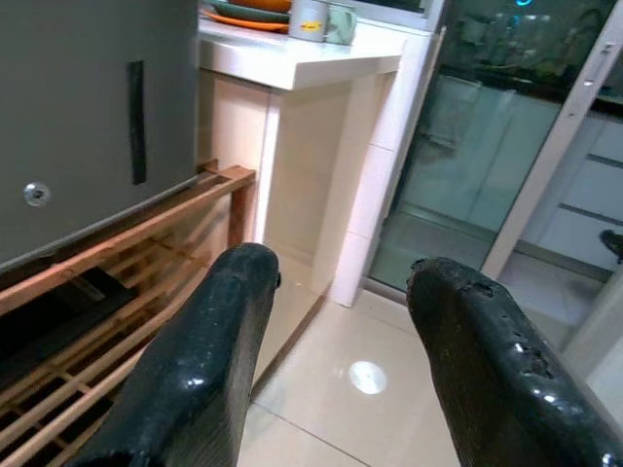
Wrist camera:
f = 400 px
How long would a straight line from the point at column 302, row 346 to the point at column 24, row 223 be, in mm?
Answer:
868 mm.
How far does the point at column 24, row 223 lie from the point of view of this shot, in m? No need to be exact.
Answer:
0.31 m.
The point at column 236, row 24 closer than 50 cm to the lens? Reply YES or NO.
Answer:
NO.
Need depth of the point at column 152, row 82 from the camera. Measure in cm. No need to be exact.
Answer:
38 cm.
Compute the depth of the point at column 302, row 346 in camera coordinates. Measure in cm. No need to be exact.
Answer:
109 cm.
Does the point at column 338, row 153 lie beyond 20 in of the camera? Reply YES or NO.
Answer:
YES.
